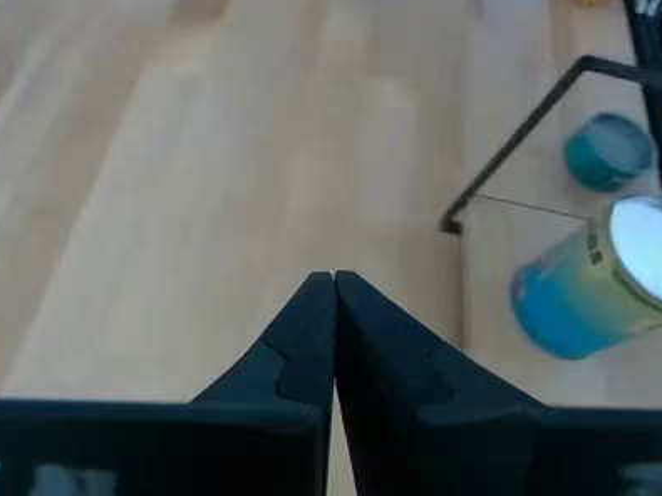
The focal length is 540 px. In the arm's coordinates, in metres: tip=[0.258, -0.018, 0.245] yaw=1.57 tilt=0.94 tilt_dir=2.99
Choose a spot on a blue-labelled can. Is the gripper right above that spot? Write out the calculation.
Blue-labelled can: pixel (610, 155)
Spot straight below the gripper: (211, 464)
Offset right in the image ~ 0.315 m
Offset up in the image ~ 0.234 m
Image right, in the arm's axes = (cos(yaw), sin(yaw)) = (cos(1.57), sin(1.57)) = (0.001, 1.000)
Image up, in the arm's axes = (-sin(yaw), cos(yaw)) = (-1.000, 0.001)
Move = offset right * image right + offset up * image up = 0.315 * (0.001, 1.000) + 0.234 * (-1.000, 0.001) = (-0.234, 0.315) m
Target = tip + move = (0.258, -0.018) + (-0.234, 0.315) = (0.024, 0.297) m
Length of the move = sqrt((-0.234)**2 + 0.315**2) = 0.392 m
Lined up (within 0.02 m)? 0.392 >= 0.02, so no
